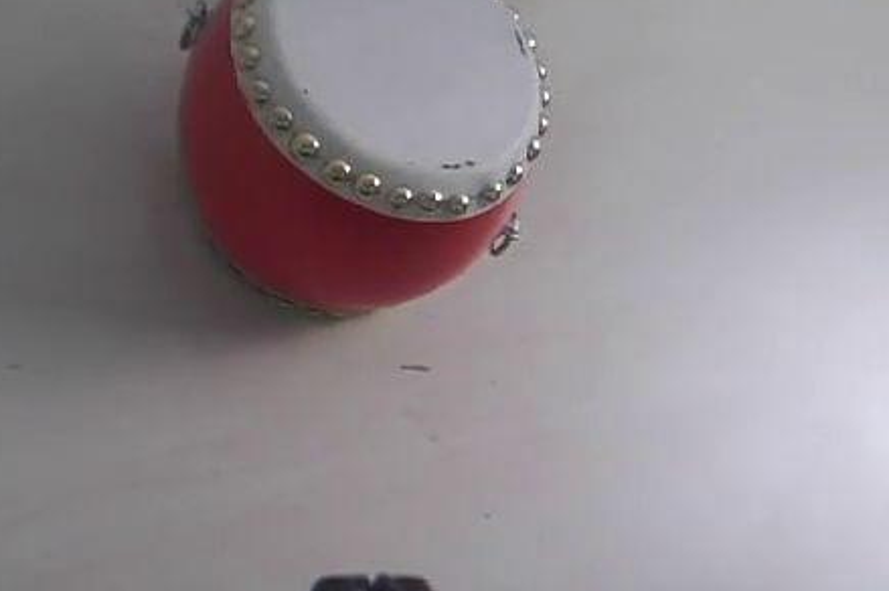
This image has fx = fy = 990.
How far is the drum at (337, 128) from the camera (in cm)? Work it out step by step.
Actual span ≈ 13.5 cm
Edge pixels: (181, 128), (545, 128)
Span in pixels = 545 − 181 = 364 px
Depth = focal length × actual span ÷ span in pixels = 990 × 13.5 ÷ 364 = 36.7 cm
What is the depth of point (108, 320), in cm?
39.1
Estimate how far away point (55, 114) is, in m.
0.411
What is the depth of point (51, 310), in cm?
38.4
